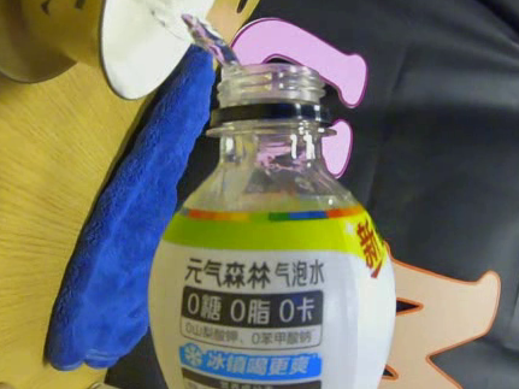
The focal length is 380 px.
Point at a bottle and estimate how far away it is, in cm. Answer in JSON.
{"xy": [272, 300], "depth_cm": 7.1}
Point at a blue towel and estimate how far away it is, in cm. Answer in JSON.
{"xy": [80, 312], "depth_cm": 24.3}
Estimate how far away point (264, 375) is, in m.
0.072
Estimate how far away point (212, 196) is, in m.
0.084
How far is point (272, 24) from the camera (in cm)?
67.6
